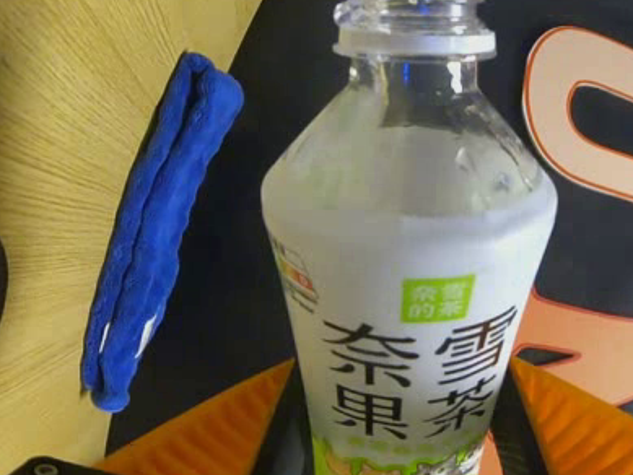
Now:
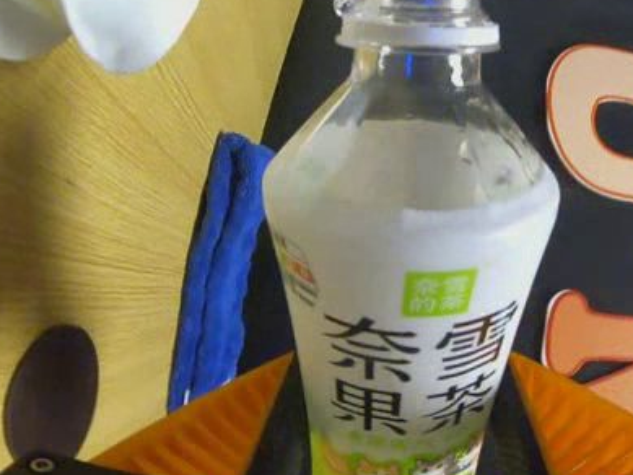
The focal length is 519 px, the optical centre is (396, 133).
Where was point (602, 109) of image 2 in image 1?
[580, 93]
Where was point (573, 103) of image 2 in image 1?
[551, 83]
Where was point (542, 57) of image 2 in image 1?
[527, 33]
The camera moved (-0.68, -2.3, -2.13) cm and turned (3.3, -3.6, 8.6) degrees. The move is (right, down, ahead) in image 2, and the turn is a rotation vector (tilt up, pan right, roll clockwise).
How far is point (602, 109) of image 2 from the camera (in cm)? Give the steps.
Same point in image 1: (580, 93)
Lens distortion: too large to triangulate
Depth ≈ 64.9 cm
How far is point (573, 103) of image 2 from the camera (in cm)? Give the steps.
Same point in image 1: (551, 83)
Lens distortion: too large to triangulate
Depth ≈ 64.2 cm
